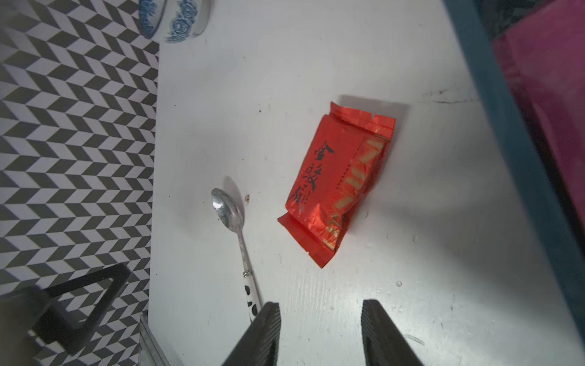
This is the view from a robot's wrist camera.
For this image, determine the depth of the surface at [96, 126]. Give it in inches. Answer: It's 16.0 in away.
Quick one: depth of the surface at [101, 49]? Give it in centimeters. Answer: I'd estimate 39.5 cm.
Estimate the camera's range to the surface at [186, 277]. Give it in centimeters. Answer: It's about 35.1 cm away.
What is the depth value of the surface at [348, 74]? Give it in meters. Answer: Maybe 0.151 m.
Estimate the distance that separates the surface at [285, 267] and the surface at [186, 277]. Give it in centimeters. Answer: It's about 25.0 cm.
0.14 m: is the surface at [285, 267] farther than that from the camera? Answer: Yes.
